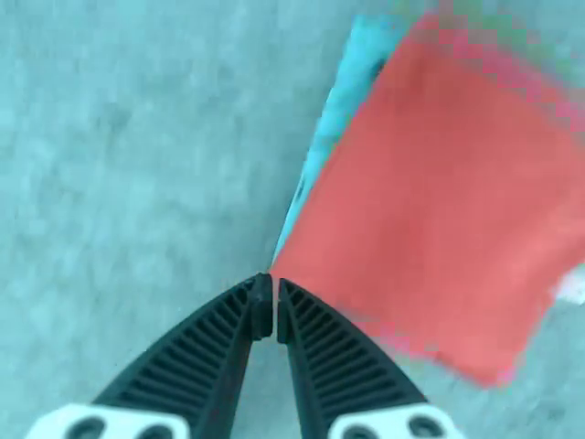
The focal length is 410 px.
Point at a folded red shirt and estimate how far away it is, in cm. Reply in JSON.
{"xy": [438, 211], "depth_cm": 23.1}
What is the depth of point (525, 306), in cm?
24.3
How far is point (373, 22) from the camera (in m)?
0.226
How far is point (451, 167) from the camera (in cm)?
22.9
